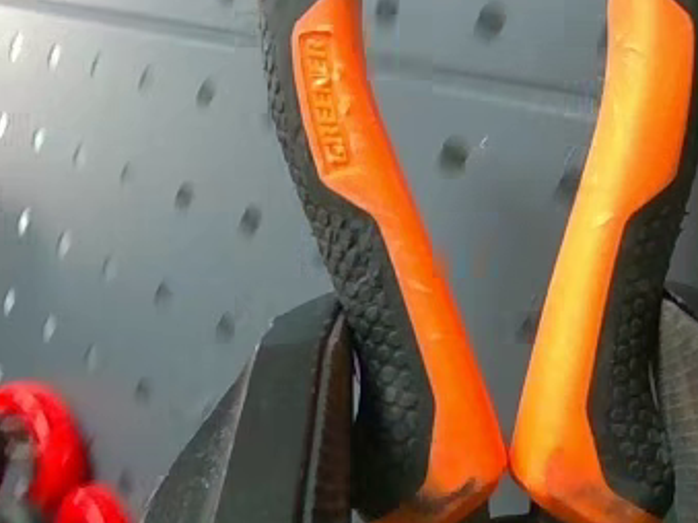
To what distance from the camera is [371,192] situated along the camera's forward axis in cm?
8.6

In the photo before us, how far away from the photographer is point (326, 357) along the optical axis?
78 millimetres

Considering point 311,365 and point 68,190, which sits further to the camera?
point 68,190

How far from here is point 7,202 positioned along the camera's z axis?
0.248 meters

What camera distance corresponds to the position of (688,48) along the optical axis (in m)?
0.082

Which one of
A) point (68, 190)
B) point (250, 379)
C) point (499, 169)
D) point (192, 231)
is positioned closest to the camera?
point (250, 379)

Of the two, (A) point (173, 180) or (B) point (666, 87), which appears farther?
(A) point (173, 180)

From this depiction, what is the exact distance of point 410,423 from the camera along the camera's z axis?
0.082 meters

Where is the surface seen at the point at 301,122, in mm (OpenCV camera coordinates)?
(-5, -15, 87)

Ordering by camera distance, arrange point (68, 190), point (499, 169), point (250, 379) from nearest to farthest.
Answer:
point (250, 379)
point (499, 169)
point (68, 190)

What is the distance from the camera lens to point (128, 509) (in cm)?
19.7

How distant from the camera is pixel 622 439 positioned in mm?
81

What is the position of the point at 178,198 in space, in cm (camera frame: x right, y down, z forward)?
(-3.9, -1.5, 19.2)

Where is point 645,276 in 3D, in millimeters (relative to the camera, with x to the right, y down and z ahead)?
(31, 2, 82)

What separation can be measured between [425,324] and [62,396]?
0.164m

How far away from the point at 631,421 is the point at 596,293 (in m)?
0.014

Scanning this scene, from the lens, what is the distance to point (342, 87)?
3.44 inches

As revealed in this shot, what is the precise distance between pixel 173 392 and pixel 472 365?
118mm

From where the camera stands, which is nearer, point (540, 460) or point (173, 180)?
point (540, 460)

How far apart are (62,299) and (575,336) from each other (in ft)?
0.566

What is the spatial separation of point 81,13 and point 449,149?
13.1 cm

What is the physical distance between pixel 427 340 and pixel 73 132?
169mm

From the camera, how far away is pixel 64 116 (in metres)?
0.229
